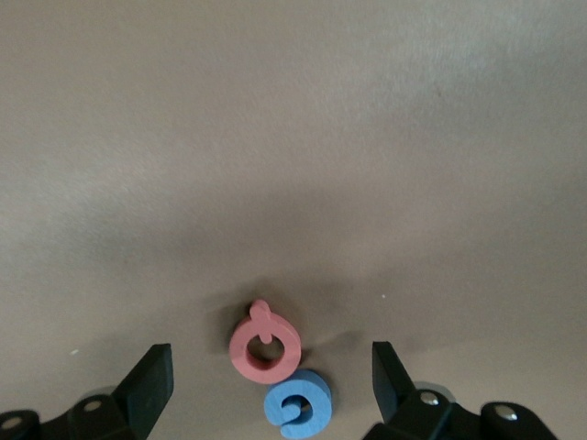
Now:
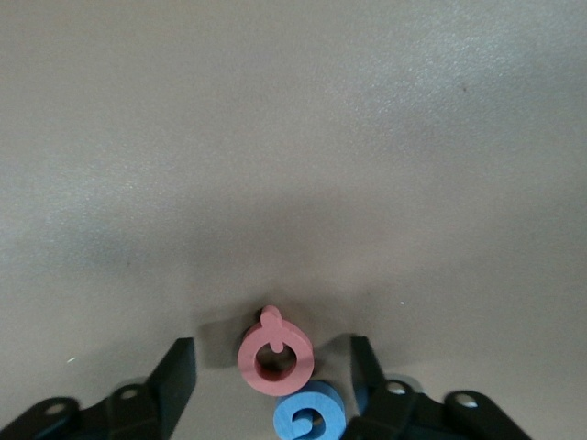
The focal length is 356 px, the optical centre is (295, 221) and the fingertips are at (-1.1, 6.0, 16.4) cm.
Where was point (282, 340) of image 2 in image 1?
[270, 332]
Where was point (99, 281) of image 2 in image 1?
[98, 279]
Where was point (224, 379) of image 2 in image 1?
[217, 368]
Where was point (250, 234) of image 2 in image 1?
[240, 232]
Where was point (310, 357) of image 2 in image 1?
[297, 348]
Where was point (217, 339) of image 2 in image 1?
[210, 331]
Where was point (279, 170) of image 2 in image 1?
[265, 172]
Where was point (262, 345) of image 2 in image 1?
[252, 336]
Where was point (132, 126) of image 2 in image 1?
[125, 131]
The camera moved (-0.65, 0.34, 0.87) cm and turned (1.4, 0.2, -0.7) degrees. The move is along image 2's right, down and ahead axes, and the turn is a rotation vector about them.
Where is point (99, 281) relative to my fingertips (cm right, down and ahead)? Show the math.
Match in image 1: (98, 279)
Lens distortion: small
Corrected for the turn = (98, 279) rotated by (-1.4, -0.2, 0.7) degrees = (95, 286)
Shift in y = 286 − 281 = 5 px, too small to triangulate
Depth by eye ≈ 15.7 cm
Right of the camera = (x − centre x) × depth / focal length = (99 − 295) × 15.7 / 356 = -8.6 cm
Down from the camera = (y − centre y) × depth / focal length = (281 − 221) × 15.7 / 356 = 2.6 cm
From the fingertips = (right, down, depth) − fingertips = (-8.6, 2.6, 15.7) − (-1.1, 6.0, 16.4) = (-7.5, -3.4, -0.7) cm
Between the fingers? no
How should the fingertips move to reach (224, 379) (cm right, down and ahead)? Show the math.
Match in image 1: (217, 368)
Lens distortion: small, but the parallax is too slight for a reliable depth
Depth by eye ≈ 16.2 cm
Right of the camera = (x − centre x) × depth / focal length = (224 − 295) × 16.2 / 356 = -3.2 cm
Down from the camera = (y − centre y) × depth / focal length = (379 − 221) × 16.2 / 356 = 7.2 cm
From the fingertips = (right, down, depth) − fingertips = (-3.2, 7.2, 16.2) − (-1.1, 6.0, 16.4) = (-2.1, 1.2, -0.2) cm
Between the fingers? maybe
